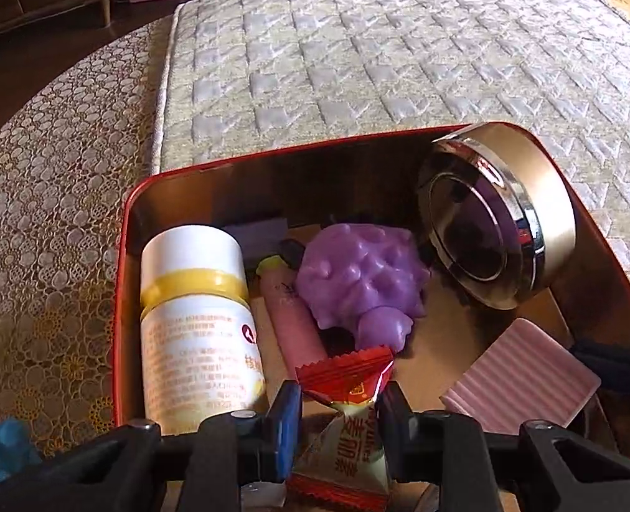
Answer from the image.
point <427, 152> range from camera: 7.1 inches.
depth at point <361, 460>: 4.8 inches.
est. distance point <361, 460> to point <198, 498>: 2.7 inches.
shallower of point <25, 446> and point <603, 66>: Point <25, 446>.
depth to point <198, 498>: 2.5 inches.
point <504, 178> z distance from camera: 5.9 inches.
